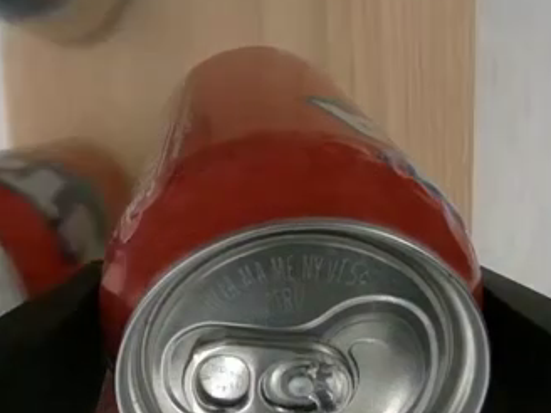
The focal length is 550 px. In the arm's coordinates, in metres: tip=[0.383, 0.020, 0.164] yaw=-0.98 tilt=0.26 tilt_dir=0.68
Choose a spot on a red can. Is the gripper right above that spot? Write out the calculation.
Red can: at (288, 292)
Going straight down, the gripper lands at: (266, 284)
Error right in the image ≈ 0.001 m
Error up in the image ≈ 0.008 m
Image right, in the arm's axes = (cos(yaw), sin(yaw)) = (cos(-0.98), sin(-0.98)) = (0.557, -0.830)
Image up, in the arm's axes = (-sin(yaw), cos(yaw)) = (0.830, 0.557)
Move = error right × image right + error up × image up = 0.001 × (0.557, -0.830) + 0.008 × (0.830, 0.557) = (0.007, 0.004) m
Target = tip + move = (0.383, 0.020) + (0.007, 0.004) = (0.390, 0.024) m
Distance to move = √(0.007² + 0.004²) = 0.008 m
Lined up (within 0.02 m)? 0.008 < 0.02, so yes
